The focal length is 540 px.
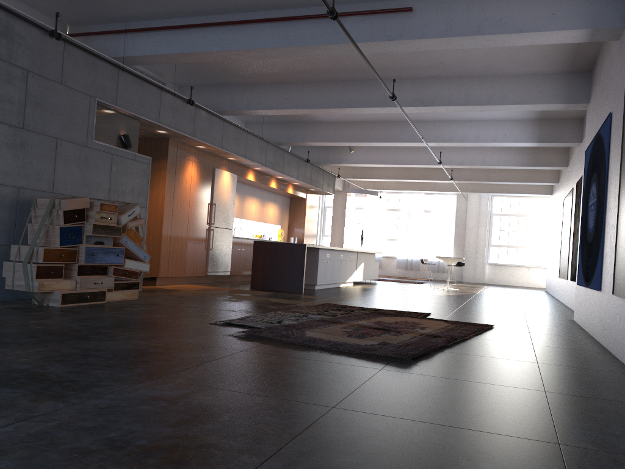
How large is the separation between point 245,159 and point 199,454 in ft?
32.9

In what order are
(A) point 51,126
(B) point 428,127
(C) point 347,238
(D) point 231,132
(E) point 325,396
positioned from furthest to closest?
(C) point 347,238
(B) point 428,127
(D) point 231,132
(A) point 51,126
(E) point 325,396

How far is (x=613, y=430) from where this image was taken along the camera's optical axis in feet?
9.06

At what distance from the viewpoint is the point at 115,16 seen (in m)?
7.72

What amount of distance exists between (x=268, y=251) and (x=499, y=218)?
14.7 metres

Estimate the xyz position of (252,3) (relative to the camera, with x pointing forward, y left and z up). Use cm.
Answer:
(700, 107, 314)

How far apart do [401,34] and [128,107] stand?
4.21 m

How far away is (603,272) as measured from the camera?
621cm

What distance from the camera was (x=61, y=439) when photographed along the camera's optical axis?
6.97 feet

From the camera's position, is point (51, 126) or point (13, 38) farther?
point (51, 126)

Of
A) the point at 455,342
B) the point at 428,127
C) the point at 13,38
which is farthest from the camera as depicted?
the point at 428,127

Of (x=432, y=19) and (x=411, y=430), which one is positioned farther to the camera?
(x=432, y=19)

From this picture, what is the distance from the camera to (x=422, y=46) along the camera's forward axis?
677cm

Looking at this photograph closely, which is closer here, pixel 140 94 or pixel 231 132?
pixel 140 94

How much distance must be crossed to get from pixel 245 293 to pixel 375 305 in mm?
2326

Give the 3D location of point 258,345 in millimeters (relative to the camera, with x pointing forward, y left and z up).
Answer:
(4478, 638, -825)

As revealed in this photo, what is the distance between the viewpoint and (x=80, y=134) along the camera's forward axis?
23.8ft

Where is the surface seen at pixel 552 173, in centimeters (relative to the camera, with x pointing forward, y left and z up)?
(1685, -675, 228)

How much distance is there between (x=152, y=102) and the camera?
339 inches

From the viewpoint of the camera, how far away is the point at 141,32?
7.81m

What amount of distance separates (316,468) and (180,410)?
35.1 inches

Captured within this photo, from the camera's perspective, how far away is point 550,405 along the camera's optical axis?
125 inches

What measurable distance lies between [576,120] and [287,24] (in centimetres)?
707
